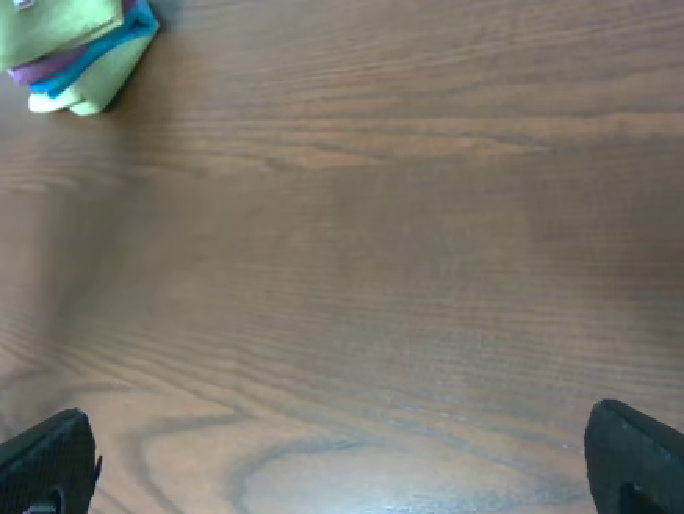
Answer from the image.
(1) Is the spot at pixel column 363, row 19 further back in the scene than the spot at pixel column 260, row 331? Answer yes or no.
Solution: Yes
(2) Can you measure the spot at pixel column 468, row 182 to the spot at pixel column 210, row 303 in cm?
Solution: 20.0 centimetres
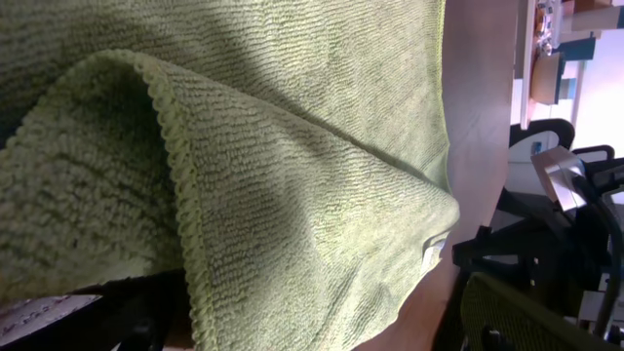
(3) Is the spot at pixel column 573, row 29 further back in the scene than the spot at pixel column 487, row 336? Answer yes or no.
Solution: Yes
(4) Can you measure the spot at pixel column 217, row 32 to the spot at pixel column 307, row 196 in cm?
Solution: 6.1 centimetres
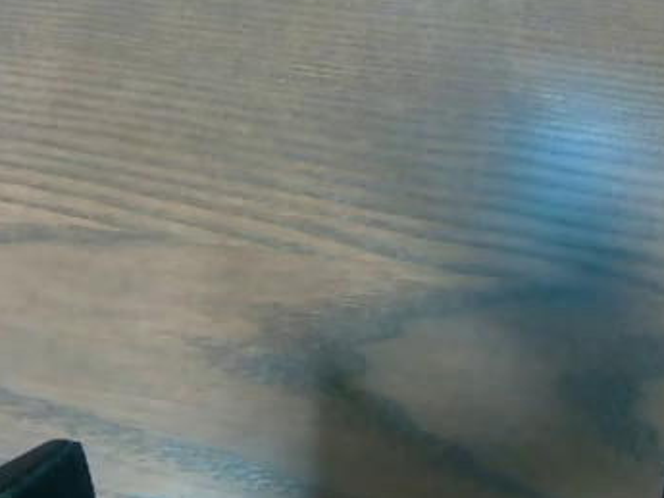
(5) Is the spot at pixel column 154, row 200 further back in the scene than the spot at pixel column 126, row 10? Answer yes or no.
Solution: No
(6) Can you measure the spot at pixel column 89, row 306 to the spot at pixel column 126, row 10 in cm?
Solution: 13.8 centimetres
